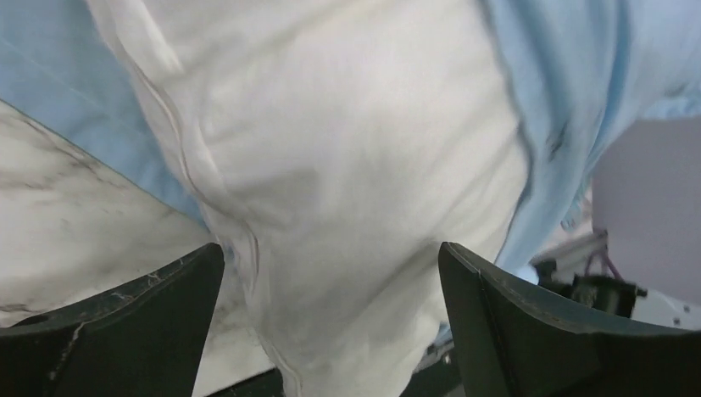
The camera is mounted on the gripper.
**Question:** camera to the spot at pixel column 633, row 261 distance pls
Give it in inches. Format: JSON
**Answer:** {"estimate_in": 27.2}

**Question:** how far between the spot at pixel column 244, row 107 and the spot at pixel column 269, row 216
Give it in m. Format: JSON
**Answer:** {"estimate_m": 0.037}

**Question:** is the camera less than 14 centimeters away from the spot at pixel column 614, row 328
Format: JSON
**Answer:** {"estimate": true}

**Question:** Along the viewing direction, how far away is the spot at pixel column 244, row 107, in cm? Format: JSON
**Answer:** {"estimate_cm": 11.6}

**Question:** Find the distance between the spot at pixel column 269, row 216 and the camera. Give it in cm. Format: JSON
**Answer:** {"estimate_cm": 12.7}

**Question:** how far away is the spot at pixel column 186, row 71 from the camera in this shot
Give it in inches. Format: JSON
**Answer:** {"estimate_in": 4.4}

